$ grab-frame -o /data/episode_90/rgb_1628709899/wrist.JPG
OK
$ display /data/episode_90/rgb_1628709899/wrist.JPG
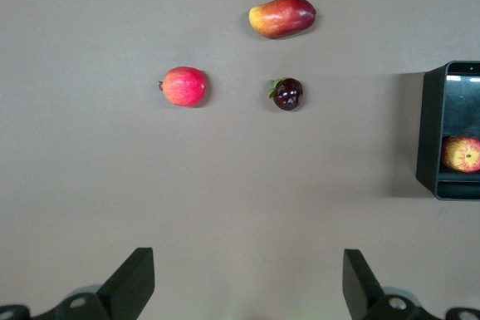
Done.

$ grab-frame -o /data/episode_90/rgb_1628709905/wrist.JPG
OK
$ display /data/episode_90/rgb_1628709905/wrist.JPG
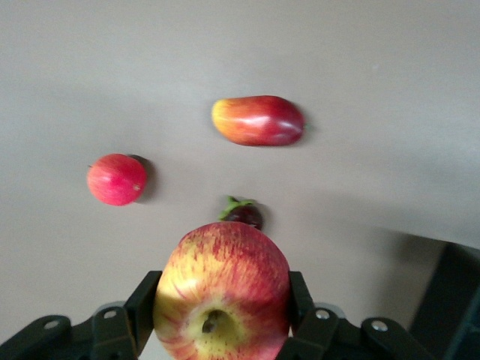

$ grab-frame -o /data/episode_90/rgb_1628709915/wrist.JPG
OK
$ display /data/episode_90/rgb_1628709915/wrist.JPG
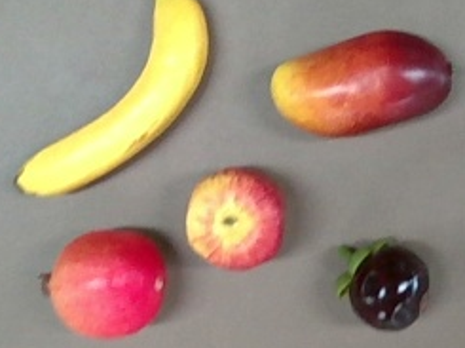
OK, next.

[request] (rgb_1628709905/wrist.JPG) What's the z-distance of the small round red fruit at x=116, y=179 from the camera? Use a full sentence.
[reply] The camera is separated from the small round red fruit at x=116, y=179 by 404 mm.
